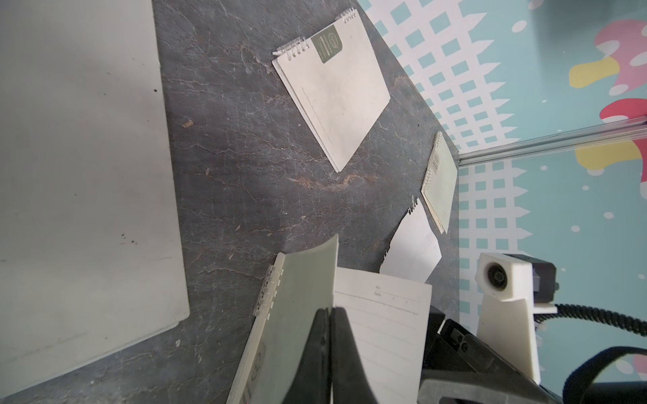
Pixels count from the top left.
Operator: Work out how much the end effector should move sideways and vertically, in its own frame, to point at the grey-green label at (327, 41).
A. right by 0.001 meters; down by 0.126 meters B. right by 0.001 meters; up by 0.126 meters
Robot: B
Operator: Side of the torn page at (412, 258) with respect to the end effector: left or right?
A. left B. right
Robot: B
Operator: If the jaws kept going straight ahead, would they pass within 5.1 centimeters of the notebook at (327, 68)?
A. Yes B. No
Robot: B
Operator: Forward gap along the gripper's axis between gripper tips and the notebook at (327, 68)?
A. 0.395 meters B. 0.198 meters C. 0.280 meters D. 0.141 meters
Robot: C
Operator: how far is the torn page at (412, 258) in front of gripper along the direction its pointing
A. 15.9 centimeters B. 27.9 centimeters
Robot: B
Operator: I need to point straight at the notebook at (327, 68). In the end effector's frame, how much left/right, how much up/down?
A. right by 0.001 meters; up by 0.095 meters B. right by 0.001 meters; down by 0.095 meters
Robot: A
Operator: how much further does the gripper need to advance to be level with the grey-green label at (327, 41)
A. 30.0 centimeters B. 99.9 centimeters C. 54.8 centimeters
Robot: A
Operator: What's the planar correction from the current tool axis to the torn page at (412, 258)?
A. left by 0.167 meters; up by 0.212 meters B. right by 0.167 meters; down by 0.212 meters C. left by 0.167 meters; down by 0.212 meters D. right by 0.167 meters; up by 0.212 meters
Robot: B
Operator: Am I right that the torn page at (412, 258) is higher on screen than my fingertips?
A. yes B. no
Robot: A
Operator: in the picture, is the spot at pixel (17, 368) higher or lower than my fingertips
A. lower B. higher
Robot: A
